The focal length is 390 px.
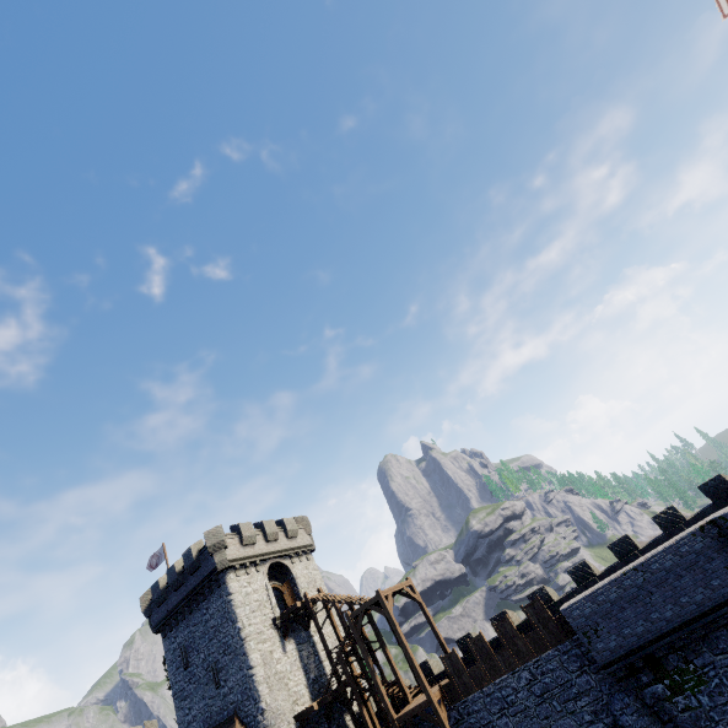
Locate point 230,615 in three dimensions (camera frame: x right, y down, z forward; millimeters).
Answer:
(-9870, 18463, 28297)

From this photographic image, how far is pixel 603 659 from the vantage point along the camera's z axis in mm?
18382

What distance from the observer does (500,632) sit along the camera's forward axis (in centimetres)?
2139

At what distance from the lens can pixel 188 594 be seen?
1211 inches

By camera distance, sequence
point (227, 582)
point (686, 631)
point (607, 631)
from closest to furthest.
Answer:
point (686, 631) → point (607, 631) → point (227, 582)

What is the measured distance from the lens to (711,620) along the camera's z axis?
16.8m

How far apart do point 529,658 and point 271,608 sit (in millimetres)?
18949

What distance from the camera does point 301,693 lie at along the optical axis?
2703 cm

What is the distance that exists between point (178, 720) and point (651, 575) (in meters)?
33.8

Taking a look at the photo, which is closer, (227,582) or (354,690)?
(354,690)

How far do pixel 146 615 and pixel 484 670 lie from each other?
1096 inches

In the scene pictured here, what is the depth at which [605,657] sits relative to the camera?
18.4 metres

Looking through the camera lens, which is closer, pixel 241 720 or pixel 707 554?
pixel 707 554

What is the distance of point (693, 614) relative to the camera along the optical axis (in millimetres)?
17026

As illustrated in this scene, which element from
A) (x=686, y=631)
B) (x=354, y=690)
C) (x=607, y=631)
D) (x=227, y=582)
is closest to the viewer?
(x=686, y=631)

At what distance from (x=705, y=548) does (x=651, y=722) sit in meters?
7.92

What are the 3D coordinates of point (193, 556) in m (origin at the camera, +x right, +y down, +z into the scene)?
(-13.59, 15.30, 30.65)

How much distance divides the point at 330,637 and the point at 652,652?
23308 mm

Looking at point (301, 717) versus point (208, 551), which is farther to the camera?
point (208, 551)

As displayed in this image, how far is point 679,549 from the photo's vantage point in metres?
17.8

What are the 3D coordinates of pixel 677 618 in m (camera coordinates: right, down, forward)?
(13.75, 11.22, 17.29)

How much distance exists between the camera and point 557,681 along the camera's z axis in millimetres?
19512

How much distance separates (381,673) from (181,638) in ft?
53.2
